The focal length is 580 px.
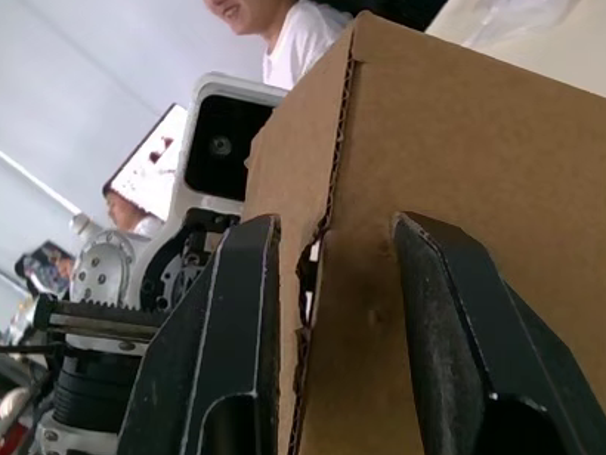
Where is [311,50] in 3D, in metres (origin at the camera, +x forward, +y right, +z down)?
(0.945, 0.015, -0.294)

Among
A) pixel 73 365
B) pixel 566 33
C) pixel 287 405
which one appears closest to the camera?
pixel 287 405

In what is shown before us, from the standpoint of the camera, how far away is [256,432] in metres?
0.06

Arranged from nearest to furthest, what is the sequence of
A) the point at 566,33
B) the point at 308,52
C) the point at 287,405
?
the point at 287,405 → the point at 566,33 → the point at 308,52

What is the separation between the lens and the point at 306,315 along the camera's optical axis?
103 mm

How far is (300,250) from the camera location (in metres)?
0.11

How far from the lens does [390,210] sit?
106 mm

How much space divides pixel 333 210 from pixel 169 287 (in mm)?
136

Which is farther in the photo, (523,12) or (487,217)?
(523,12)

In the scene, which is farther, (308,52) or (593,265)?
(308,52)

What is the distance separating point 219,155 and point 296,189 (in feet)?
0.35

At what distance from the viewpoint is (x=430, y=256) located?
0.08 meters

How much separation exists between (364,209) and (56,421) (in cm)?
23.4

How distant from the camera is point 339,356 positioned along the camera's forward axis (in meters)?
0.10

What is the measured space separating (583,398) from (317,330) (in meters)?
0.04

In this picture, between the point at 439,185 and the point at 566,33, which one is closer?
the point at 439,185

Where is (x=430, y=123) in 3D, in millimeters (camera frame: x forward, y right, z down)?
(111, 25, -20)

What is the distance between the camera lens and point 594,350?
0.11 metres

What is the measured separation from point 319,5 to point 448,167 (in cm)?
93.4

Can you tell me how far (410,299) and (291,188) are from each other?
4.7 cm

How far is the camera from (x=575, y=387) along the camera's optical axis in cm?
6.3

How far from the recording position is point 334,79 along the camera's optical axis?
0.374ft

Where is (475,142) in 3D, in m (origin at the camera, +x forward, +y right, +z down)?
(0.112, 0.034, -0.017)
